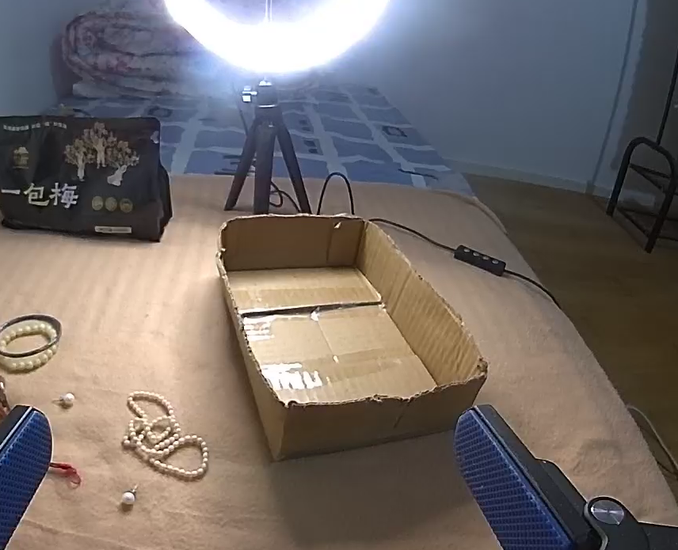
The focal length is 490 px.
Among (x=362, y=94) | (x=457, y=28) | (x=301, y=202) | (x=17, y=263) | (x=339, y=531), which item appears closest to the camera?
(x=339, y=531)

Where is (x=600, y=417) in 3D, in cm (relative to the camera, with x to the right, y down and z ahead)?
(25.5, 13.3, 40.6)

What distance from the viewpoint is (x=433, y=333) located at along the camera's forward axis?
419 millimetres

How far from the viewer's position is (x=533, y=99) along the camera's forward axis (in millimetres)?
1814

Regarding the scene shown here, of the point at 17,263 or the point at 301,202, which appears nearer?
the point at 17,263

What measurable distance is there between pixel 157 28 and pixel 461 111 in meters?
1.205

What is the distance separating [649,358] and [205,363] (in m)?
1.114

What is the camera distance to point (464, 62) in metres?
1.710

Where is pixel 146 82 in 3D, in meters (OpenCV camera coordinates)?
(-0.490, -0.509, 1.135)

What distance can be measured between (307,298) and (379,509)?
0.231m

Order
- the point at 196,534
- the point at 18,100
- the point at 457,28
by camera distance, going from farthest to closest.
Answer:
1. the point at 457,28
2. the point at 18,100
3. the point at 196,534

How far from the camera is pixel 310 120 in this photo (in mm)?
1130

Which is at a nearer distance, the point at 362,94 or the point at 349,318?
the point at 349,318

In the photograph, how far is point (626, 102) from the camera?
6.005ft

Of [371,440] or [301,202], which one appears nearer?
[371,440]

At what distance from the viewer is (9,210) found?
503 mm

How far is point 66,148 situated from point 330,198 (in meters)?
0.380

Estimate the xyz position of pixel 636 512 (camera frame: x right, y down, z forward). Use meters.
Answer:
(0.256, 0.191, 0.315)

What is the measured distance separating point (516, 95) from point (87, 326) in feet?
6.126

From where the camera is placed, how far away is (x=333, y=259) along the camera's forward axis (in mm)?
538

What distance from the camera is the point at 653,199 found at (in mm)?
2068

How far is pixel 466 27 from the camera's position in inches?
64.37

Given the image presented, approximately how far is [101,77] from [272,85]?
2.789 ft
